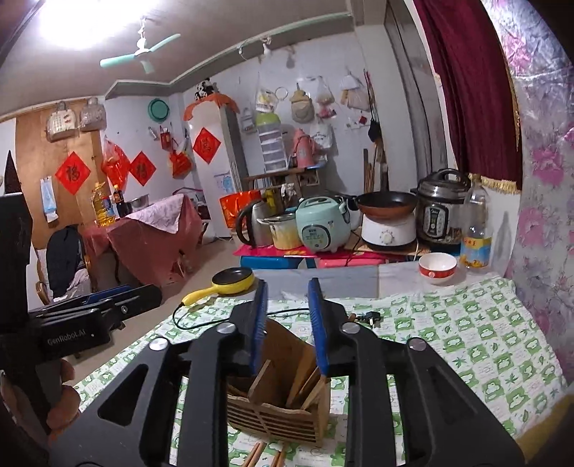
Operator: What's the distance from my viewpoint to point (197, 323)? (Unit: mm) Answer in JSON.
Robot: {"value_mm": 533}
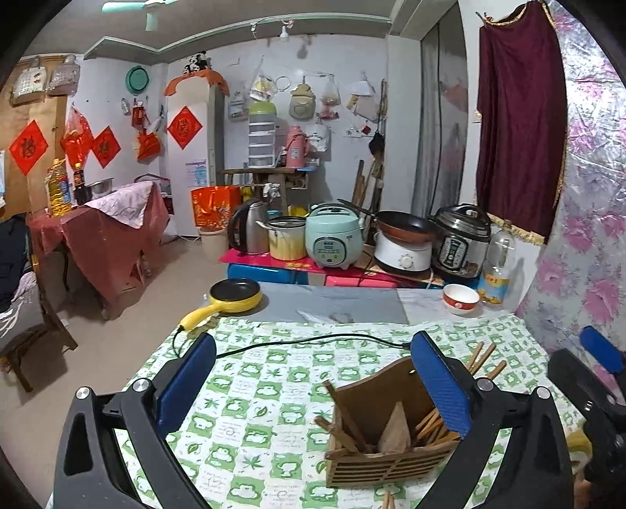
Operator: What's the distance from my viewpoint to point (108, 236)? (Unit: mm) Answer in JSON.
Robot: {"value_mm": 1042}
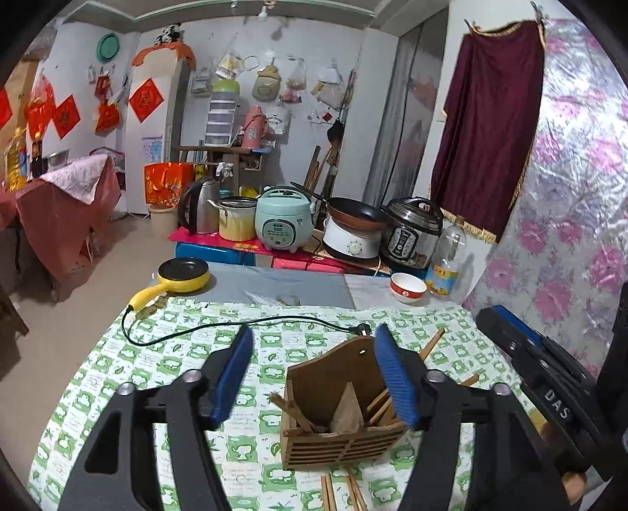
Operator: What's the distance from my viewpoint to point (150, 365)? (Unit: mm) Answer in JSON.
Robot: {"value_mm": 331}
